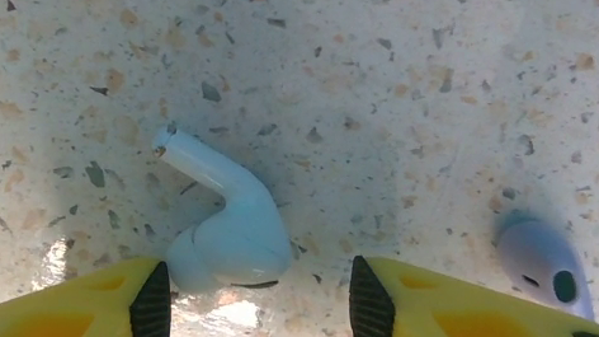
Question: Euclidean distance, fingertips → the pale white earbud seen at (239, 246)? Answer in a sentence.
Answer: That's about 11 mm.

Question: Euclidean distance, fingertips → the lavender plastic earbud seen at (537, 257)? Answer in a sentence.
Answer: That's about 51 mm.

